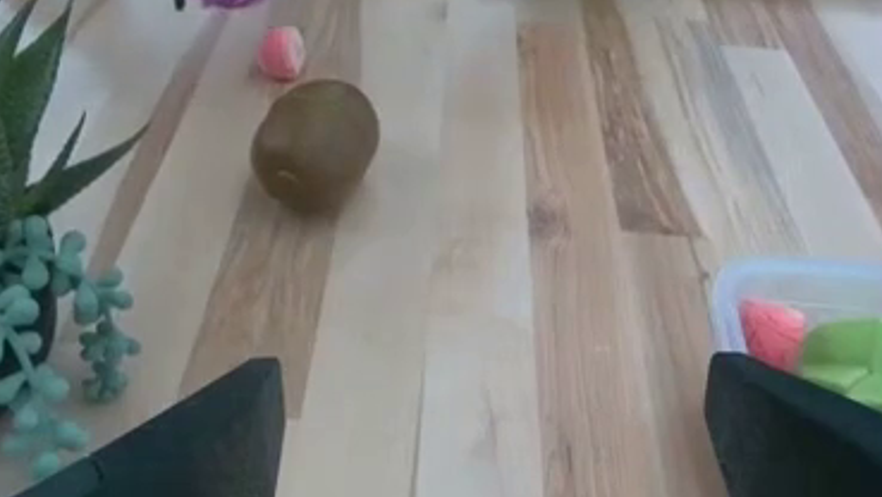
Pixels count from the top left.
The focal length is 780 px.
The brown kiwi has a depth from the camera of 0.334 m.
From the image, the width of the brown kiwi is estimated at 0.049 m.
